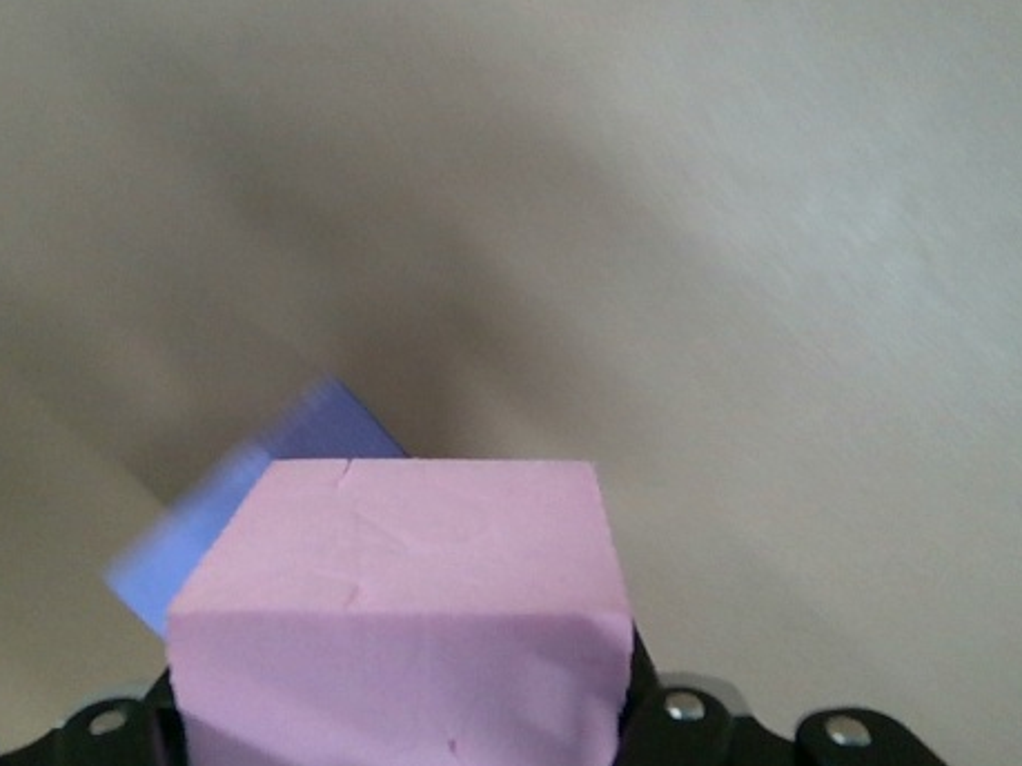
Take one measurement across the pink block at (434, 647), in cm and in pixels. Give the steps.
Real span ≈ 5.9 cm
Edges: (170, 647), (631, 647)
Apparent span = 631 - 170 = 461 px
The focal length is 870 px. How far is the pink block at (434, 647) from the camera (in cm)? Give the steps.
Depth = focal length × real span / apparent span = 870 × 5.9 / 461 = 11.1 cm
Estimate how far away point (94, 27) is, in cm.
25.6
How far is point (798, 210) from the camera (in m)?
0.234
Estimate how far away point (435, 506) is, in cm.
13.8
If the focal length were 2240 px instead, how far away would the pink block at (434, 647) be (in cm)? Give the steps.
Depth = focal length × real span / apparent span = 2240 × 5.9 / 461 = 28.7 cm
